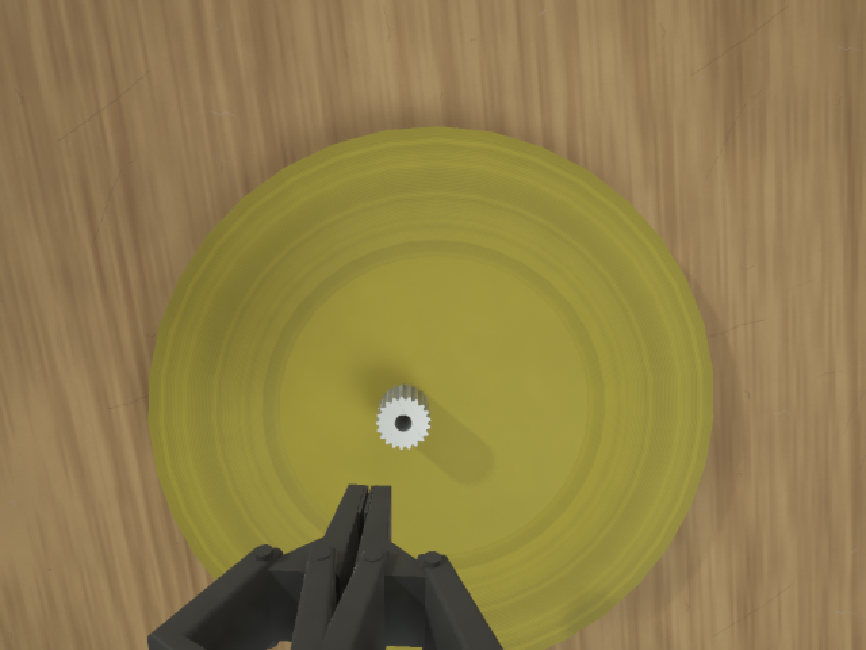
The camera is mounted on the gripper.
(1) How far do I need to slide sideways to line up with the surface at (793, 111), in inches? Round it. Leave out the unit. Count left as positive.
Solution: -7
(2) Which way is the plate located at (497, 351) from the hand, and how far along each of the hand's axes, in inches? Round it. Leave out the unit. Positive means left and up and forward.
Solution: [-2, 1, 3]
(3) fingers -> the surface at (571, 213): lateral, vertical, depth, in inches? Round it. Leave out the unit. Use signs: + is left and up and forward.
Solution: [-3, 4, 3]
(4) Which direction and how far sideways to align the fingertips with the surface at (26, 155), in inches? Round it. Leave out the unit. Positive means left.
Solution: 6
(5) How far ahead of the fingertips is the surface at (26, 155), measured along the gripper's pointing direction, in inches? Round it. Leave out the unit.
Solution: 3
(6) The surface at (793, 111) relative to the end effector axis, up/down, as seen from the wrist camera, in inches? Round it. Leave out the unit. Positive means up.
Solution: 5
